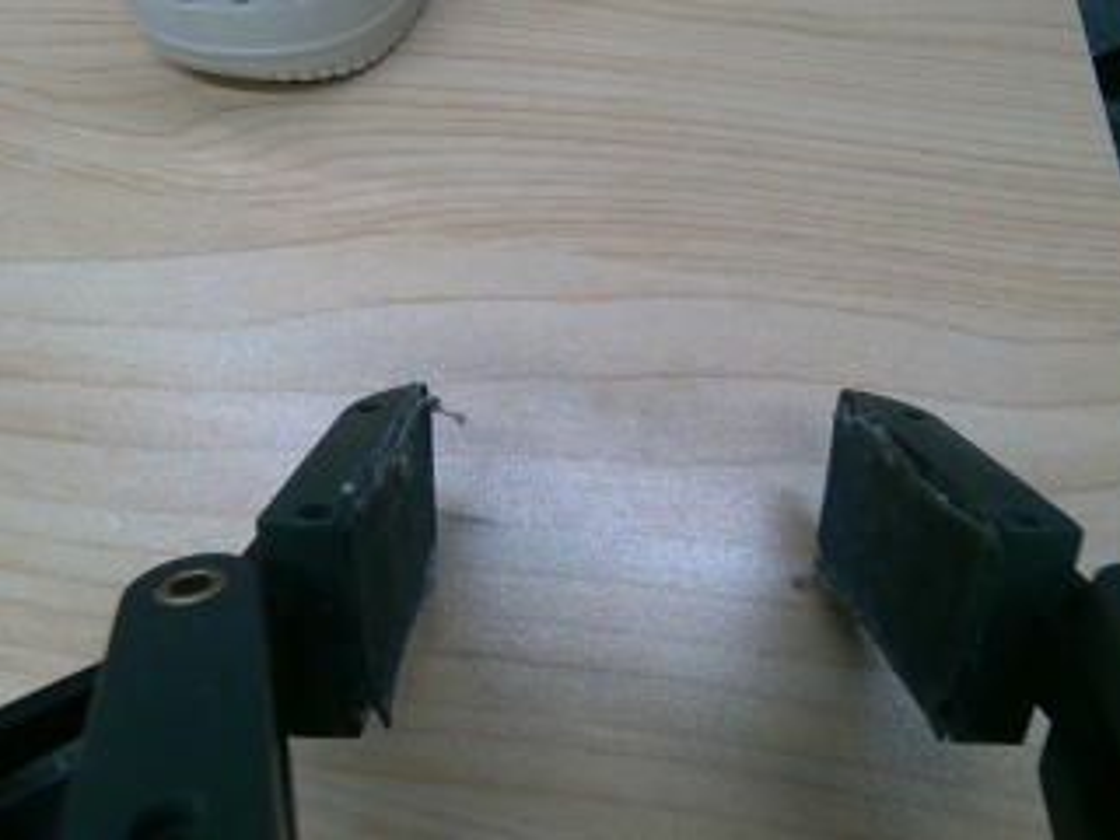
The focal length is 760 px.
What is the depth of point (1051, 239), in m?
0.137
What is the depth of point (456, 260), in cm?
13.3
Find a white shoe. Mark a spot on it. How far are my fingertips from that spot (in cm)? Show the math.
Where the fingertips would meet: at (629, 463), depth ≈ 11.2 cm
White shoe: at (253, 40), depth ≈ 14.6 cm
Ahead = object depth - fingertip depth = 14.6 - 11.2 = 3.4 cm
Right of the fingertips ≈ -7.0 cm
Down from the fingertips ≈ -8.0 cm
Total distance = sqrt(ahead^2 + right^2 + down^2) = sqrt(3.4^2 + (-7.0)^2 + (-8.0)^2) = 11.2 cm
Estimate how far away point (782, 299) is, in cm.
13.0
